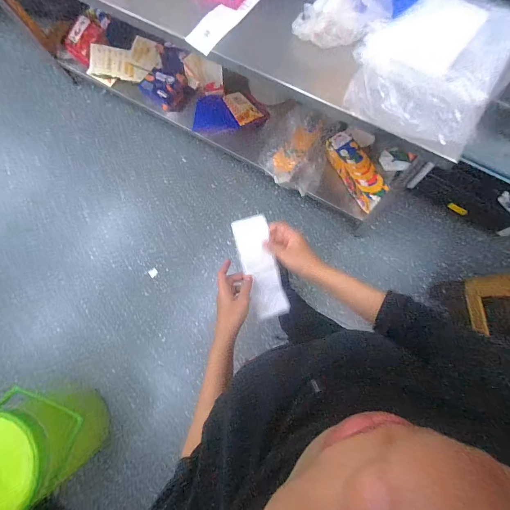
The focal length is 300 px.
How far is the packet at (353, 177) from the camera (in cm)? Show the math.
Opposite edges: (332, 135), (377, 204)
True span ~ 34.8 cm
Span in the image = sqrt((377 - 332)**2 + (204 - 135)**2) = 82 px
Depth = focal length * true span / span in the image = 300 * 34.8 / 82 = 127.3 cm
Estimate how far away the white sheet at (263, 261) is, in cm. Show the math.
Opposite edges: (247, 217), (274, 317)
True span ~ 19.5 cm
Span in the image = sqrt((274 - 247)**2 + (317 - 217)**2) = 104 px
Depth = focal length * true span / span in the image = 300 * 19.5 / 104 = 56.2 cm
